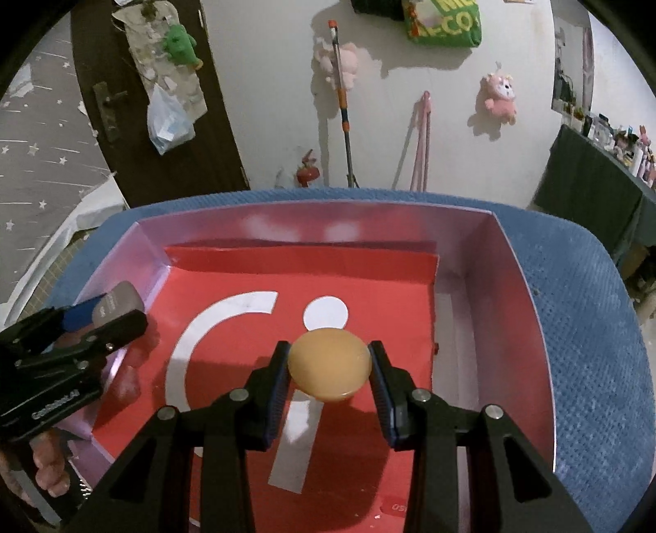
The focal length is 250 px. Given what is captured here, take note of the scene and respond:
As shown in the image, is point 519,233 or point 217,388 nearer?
point 217,388

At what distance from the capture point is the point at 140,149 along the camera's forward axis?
2.148 ft

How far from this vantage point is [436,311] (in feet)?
0.56

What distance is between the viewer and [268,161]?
1.34 metres

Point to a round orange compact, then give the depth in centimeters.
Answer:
(328,364), 10.4 centimeters

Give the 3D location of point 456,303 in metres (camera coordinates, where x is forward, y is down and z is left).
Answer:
(0.171, 0.014, -0.096)

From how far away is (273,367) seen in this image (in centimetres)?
9.4

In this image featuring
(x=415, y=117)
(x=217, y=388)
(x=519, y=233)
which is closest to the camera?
(x=217, y=388)

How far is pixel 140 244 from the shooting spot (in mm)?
203

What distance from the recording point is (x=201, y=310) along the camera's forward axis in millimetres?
197

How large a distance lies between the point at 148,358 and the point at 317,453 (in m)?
0.16

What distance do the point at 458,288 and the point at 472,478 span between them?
0.15 meters

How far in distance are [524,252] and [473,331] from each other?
0.413 feet

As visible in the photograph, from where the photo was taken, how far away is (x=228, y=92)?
1003 mm

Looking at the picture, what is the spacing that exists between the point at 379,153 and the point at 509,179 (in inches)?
29.48

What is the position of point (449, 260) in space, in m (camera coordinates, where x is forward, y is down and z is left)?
(0.167, -0.018, -0.088)

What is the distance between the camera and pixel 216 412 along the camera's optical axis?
0.212ft

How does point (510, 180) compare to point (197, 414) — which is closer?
point (197, 414)

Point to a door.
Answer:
[135,102]
